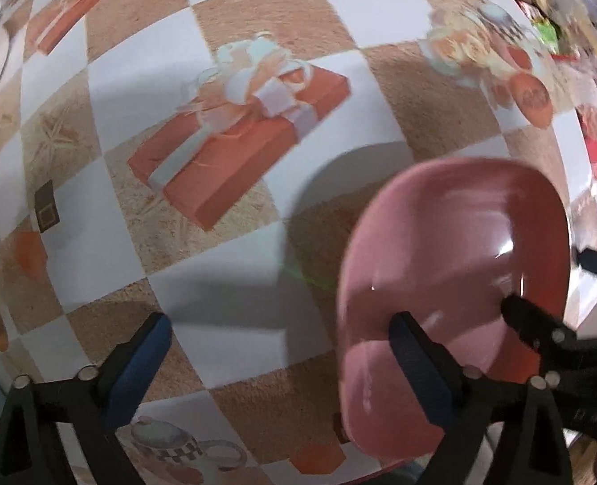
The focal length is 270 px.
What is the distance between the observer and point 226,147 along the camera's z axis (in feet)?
0.312

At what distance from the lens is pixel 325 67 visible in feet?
0.309

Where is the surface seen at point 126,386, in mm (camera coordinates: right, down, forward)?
(-51, 44, 62)

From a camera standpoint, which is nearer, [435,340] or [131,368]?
[131,368]

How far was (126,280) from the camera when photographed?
0.317 ft

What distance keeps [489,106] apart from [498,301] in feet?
0.319

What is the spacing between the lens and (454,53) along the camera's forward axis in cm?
9.7

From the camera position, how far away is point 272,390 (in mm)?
106

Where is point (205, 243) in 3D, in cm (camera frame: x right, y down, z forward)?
(-3.4, 0.0, 9.8)

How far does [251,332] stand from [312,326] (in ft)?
0.079

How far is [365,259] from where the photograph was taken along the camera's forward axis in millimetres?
97

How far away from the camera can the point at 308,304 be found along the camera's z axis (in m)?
0.103

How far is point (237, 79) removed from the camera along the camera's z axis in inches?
3.63

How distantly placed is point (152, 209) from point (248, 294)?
0.163 ft

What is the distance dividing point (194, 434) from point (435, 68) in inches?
8.31

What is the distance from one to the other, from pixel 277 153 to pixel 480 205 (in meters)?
0.090

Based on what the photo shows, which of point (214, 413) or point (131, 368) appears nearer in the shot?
point (131, 368)

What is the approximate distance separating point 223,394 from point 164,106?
12.5 cm

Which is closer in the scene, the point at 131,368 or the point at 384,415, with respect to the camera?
the point at 131,368

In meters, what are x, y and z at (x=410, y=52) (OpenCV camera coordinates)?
(0.053, -0.086, 0.096)

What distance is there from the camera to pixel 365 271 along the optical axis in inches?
3.88
